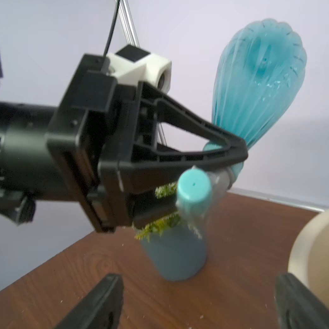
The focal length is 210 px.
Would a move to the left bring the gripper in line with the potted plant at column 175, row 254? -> Yes
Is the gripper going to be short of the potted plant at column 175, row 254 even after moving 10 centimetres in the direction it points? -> Yes
